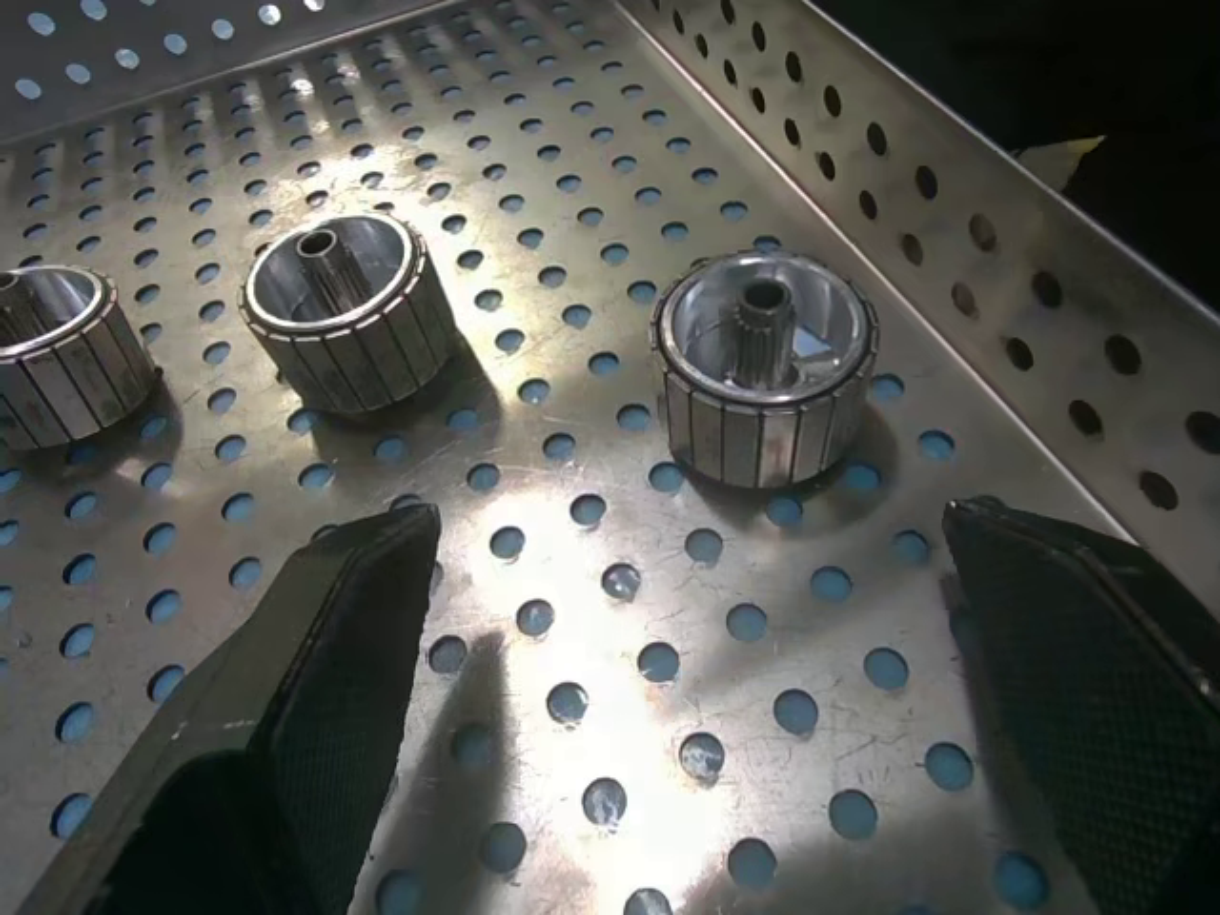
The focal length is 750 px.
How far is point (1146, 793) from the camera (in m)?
0.07
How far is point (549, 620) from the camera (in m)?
0.12
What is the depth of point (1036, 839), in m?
0.09
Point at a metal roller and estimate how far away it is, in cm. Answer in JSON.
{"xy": [765, 338], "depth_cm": 11.8}
